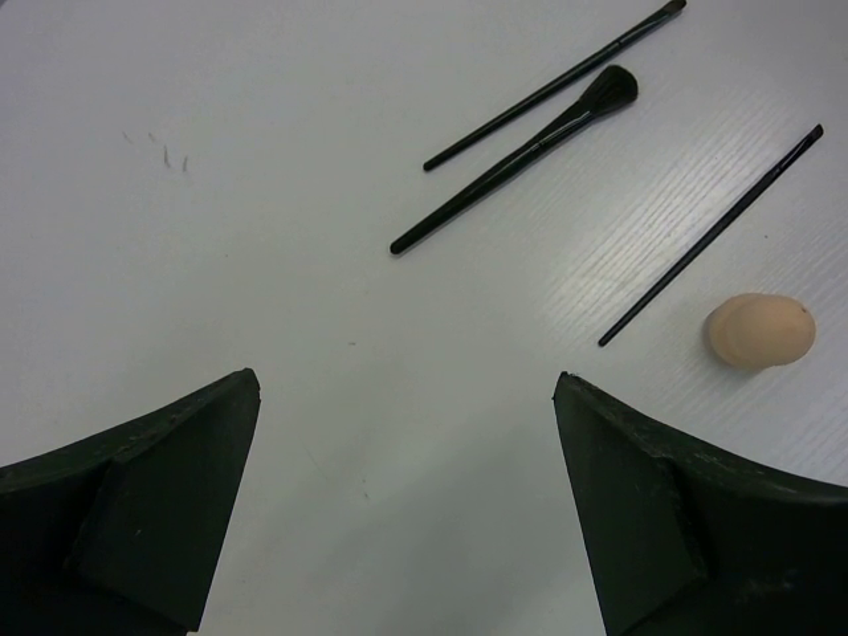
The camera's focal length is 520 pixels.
Input: For someone behind the camera facing the same way, is the peach egg-shaped sponge on their left-hand side?
Output: no
Input: Should someone push the peach egg-shaped sponge rightward, as the camera sees it, to bring it within the gripper's reach?
Output: no
